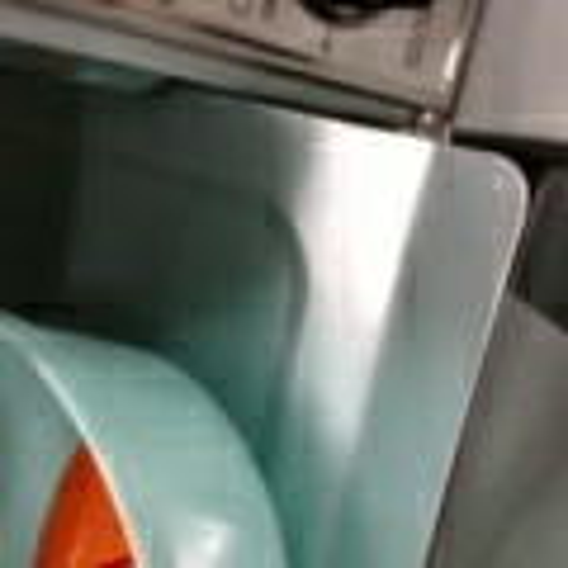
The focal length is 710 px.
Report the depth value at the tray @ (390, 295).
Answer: 8.4 inches
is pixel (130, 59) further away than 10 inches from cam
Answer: Nope
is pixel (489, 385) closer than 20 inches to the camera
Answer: Yep
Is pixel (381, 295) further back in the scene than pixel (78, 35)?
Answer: Yep
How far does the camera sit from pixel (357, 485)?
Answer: 8.8 inches
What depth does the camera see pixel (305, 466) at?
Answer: 9.1 inches
